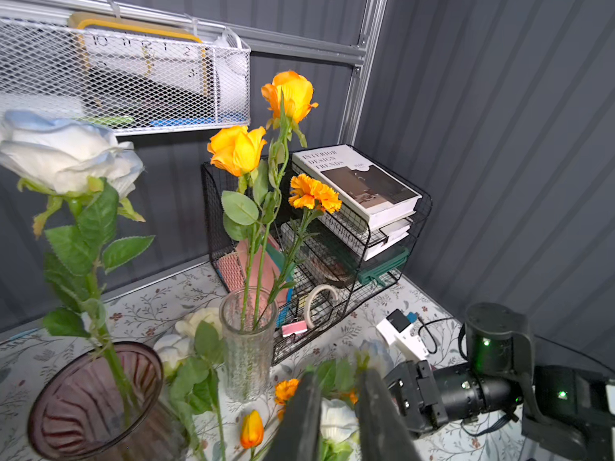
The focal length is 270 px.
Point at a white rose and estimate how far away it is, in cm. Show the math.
Location: (56, 152)
Opposite edges: (55, 191), (70, 119)
Apparent size = √((70 − 55)² + (191 − 119)²) = 74 px
True size ≈ 5.3 cm
Distance from the camera = focal length × true size ÷ apparent size = 270 × 5.3 ÷ 74 = 19.3 cm
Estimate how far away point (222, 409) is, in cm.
44.4
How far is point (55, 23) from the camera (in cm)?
31.7
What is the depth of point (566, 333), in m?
0.54
